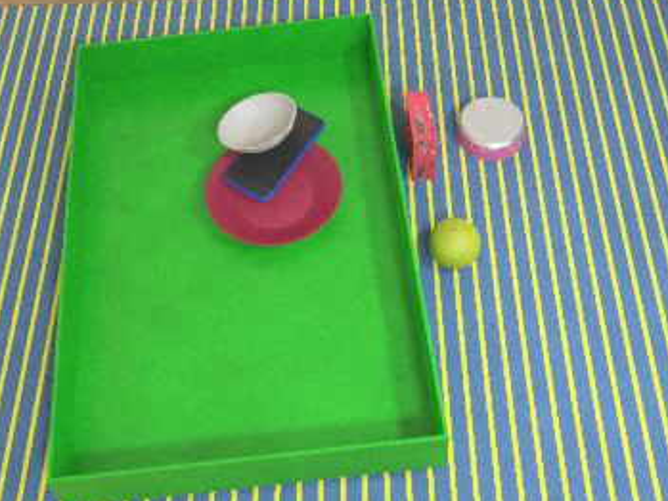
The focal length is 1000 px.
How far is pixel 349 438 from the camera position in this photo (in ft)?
3.562

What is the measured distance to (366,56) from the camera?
137.9 cm

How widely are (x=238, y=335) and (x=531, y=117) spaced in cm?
48.5

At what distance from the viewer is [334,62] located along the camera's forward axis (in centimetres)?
137.6

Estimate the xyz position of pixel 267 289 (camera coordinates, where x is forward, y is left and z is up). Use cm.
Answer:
(118.7, 7.9, -4.6)

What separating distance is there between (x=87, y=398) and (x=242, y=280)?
22.3 cm

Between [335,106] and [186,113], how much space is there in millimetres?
203

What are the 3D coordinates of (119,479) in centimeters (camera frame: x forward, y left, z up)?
(100.8, 21.3, -22.6)

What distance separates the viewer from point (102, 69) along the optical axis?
1.355m

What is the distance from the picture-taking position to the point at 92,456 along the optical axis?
1.087 m

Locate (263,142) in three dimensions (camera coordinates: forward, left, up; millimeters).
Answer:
(1250, 89, 136)

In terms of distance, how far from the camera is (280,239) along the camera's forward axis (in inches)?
47.27

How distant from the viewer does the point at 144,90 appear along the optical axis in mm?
1363

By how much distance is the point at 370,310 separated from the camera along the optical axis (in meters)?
1.166

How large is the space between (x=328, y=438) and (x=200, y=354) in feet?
0.583

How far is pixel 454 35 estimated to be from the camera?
1397 millimetres

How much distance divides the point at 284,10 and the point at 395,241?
0.434 m
